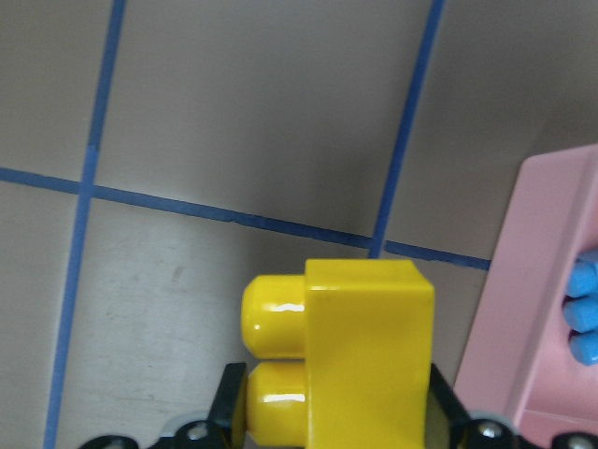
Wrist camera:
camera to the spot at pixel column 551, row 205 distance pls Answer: 12.0 inches
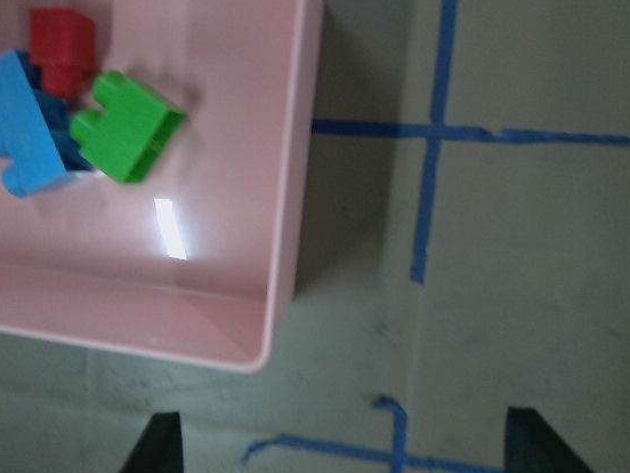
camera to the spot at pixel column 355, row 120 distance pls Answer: 14.3 inches
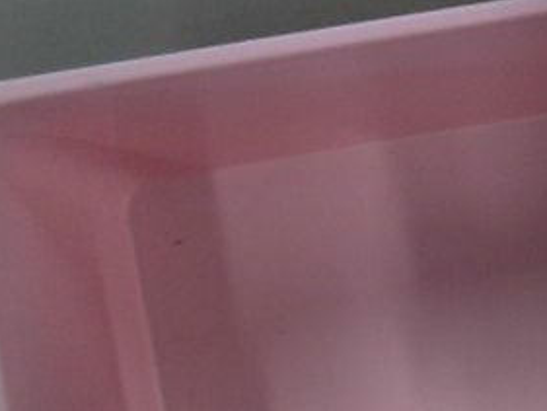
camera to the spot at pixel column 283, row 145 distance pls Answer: 10.7 inches
